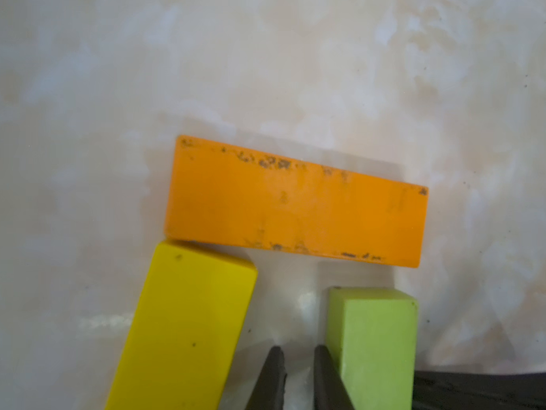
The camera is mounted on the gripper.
Q: Along the gripper's pointing direction, how far is the fingertip plane from the orange block at pixel (249,199)? A rough figure will do. Reply in plain English.
A: Around 1 centimeter to go.
Q: What movement along the gripper's own three axes takes its tips to the lime green block at pixel (370,342)? A rough figure will do. Reply in plain English.
A: Head 2 centimeters right, 1 centimeter up and 0 centimeters back.
Q: What move in the plane normal to the approach direction makes the tool tip face the orange block at pixel (249,199) head-on? A rough figure will do. Reply in plain English.
A: I'd say 2 centimeters left and 6 centimeters up.
